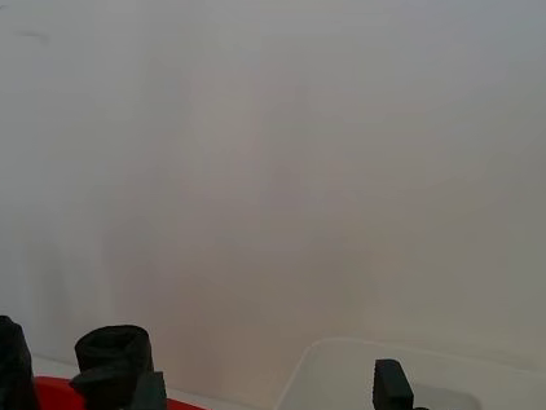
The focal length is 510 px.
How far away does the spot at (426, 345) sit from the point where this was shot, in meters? 0.426
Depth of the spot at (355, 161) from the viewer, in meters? 0.394
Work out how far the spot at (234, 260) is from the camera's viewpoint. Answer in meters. 0.455
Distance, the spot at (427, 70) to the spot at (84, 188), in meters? 0.319
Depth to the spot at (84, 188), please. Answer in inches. 18.8
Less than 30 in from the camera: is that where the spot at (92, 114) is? Yes
